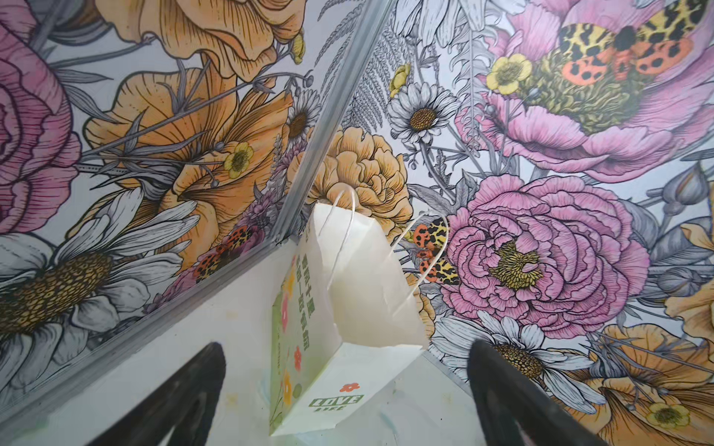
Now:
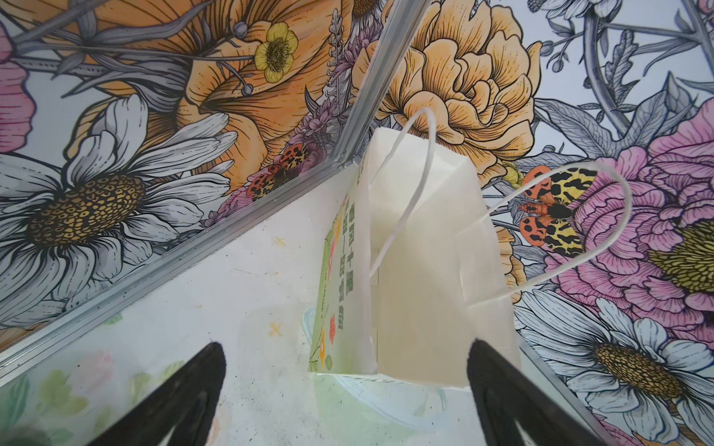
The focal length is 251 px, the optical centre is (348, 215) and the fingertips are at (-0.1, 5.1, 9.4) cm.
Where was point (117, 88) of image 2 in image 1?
[129, 183]
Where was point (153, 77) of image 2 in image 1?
[155, 175]
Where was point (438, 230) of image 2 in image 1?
[365, 272]
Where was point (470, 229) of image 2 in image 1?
[384, 264]
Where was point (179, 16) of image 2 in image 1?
[185, 139]
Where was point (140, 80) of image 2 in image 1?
[146, 177]
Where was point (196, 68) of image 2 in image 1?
[185, 169]
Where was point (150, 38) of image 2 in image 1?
[163, 152]
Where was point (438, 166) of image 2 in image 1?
[358, 227]
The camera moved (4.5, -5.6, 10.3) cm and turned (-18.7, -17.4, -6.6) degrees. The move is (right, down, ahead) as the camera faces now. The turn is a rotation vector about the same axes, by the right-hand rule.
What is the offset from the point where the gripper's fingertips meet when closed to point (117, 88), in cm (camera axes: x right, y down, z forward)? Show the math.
In image 1: (129, 183)
Lens distortion: small
Corrected for the turn = (129, 183) rotated by (18.7, 17.4, 6.6) degrees = (232, 88)
Shift in x = 232 − 117 = 115 px
Pixels from centre = 232 − 348 = -116 px
Depth = (focal length × move right − pixels from centre × move ahead) / shift = (251 × 4.5 − (-116) × 10.3) / 115 = (1129.5 − (-1194.8)) / 115 = 2324.3 / 115 = 20.2 cm
Right of the camera ≈ -18.6 cm
Down from the camera ≈ -9.5 cm
Offset = (right, down, depth) − fingertips = (-18.6, -9.5, 20.2) − (-0.1, 5.1, 9.4) = (-18.5, -14.6, 10.8) cm
Between the fingers? no
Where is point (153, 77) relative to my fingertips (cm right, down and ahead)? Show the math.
In image 1: (155, 175)
Lens distortion: small
Corrected for the turn = (155, 175) rotated by (18.7, 17.4, 6.6) degrees = (252, 80)
Shift in x = 252 − 153 = 99 px
Pixels from centre = 252 − 348 = -96 px
Depth = (focal length × move right − pixels from centre × move ahead) / shift = (251 × 4.5 − (-96) × 10.3) / 99 = (1129.5 − (-988.8)) / 99 = 2118.3 / 99 = 21.4 cm
Right of the camera ≈ -16.6 cm
Down from the camera ≈ -11.0 cm
Offset = (right, down, depth) − fingertips = (-16.6, -11.0, 21.4) − (-0.1, 5.1, 9.4) = (-16.5, -16.1, 12.0) cm
Between the fingers? no
